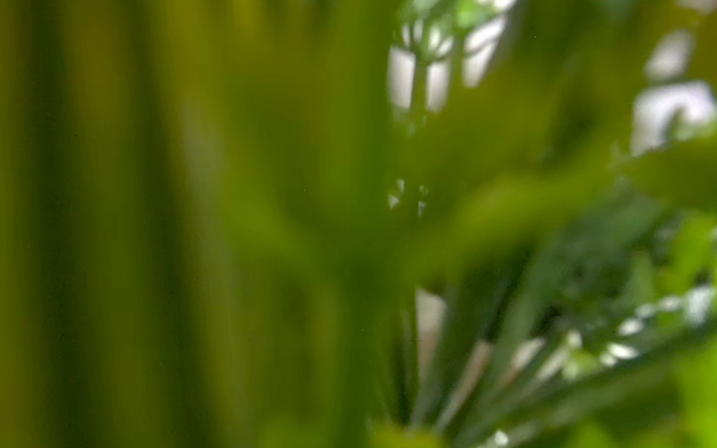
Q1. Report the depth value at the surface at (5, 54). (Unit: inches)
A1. 1.7 inches

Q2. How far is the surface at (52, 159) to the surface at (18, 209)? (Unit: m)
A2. 0.005 metres

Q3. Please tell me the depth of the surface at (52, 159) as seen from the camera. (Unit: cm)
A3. 4.2 centimetres

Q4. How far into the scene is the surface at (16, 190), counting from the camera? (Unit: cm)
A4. 4.1 centimetres

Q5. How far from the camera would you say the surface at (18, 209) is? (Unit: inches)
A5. 1.6 inches

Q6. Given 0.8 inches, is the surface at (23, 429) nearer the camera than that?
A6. No

